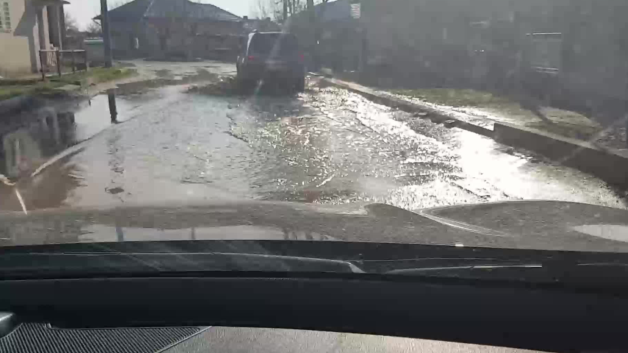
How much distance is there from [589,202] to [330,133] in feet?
18.9

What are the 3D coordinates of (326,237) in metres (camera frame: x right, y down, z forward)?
(0.06, 0.27, 2.90)

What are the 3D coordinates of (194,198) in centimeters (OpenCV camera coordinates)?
(-115, 22, 634)

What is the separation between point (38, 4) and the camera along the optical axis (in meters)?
30.8

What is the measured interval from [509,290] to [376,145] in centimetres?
832

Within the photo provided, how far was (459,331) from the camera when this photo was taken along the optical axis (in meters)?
2.19

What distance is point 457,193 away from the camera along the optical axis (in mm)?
7146

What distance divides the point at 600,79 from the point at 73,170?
506 inches

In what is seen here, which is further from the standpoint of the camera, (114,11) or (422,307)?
(114,11)

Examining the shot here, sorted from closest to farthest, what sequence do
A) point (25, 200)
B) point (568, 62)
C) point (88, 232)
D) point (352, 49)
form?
point (88, 232) → point (25, 200) → point (568, 62) → point (352, 49)

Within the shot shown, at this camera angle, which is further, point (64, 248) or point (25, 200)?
point (25, 200)

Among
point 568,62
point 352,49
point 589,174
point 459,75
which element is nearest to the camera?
point 589,174

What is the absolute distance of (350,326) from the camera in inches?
87.3

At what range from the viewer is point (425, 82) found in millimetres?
25598

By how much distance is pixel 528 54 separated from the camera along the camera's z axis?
64.9 feet

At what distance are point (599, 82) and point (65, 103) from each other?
13.8 m

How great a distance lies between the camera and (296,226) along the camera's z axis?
10.6 feet

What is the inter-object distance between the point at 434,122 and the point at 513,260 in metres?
11.7

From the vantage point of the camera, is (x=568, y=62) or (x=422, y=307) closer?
(x=422, y=307)

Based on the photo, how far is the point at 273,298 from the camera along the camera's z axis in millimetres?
2330

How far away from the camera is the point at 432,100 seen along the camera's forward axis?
58.9 ft

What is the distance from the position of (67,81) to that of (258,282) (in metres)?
23.1

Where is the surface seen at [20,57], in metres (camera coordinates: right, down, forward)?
(-12.12, -4.92, 27.32)
